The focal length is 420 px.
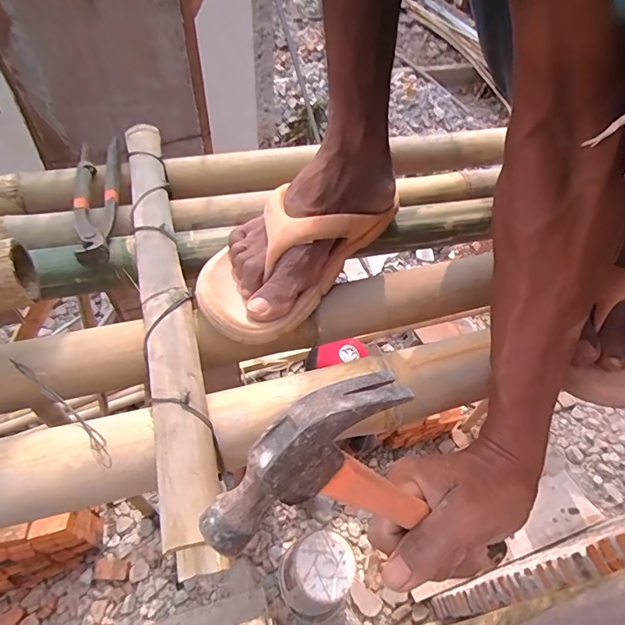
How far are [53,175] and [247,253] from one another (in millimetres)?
293

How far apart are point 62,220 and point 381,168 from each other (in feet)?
1.11

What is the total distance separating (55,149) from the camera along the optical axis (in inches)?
32.88

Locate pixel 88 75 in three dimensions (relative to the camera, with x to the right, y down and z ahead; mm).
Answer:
(-410, -433, 773)

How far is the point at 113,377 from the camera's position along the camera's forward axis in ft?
1.13

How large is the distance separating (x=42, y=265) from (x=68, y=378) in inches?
5.33

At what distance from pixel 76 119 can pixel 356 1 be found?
614mm

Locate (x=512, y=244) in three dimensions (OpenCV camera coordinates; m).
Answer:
(0.143, -0.048, 0.302)

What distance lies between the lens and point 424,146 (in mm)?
610

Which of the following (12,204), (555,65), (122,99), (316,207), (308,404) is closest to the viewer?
(308,404)

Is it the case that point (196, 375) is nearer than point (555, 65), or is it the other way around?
point (555, 65)

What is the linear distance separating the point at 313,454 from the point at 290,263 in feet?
0.62

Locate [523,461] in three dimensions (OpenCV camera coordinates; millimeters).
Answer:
(142, 100, 284)

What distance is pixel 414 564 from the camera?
252 mm

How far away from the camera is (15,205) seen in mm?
477

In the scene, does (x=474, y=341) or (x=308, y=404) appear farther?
(x=474, y=341)

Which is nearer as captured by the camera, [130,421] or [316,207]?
[130,421]

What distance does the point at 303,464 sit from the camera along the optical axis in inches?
7.52

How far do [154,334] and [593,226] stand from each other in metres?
0.33

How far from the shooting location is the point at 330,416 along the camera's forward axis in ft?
0.62

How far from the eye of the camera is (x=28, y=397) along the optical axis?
0.34 meters

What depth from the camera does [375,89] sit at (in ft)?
1.18

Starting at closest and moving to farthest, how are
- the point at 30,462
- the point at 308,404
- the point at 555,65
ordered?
the point at 308,404 → the point at 555,65 → the point at 30,462
